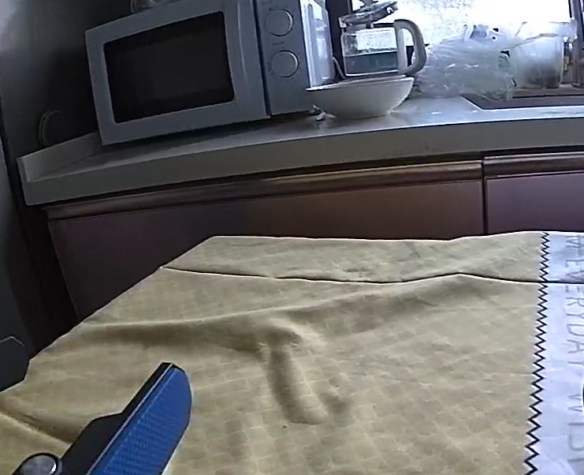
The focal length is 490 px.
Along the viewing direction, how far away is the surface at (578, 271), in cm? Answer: ~32.7 centimetres
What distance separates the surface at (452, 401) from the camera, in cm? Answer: ~23.8 centimetres
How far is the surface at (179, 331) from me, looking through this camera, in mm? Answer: ~355 millimetres
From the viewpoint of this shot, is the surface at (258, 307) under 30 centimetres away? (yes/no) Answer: no
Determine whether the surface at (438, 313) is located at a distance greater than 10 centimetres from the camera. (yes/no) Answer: yes
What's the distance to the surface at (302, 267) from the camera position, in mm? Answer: ~441 millimetres
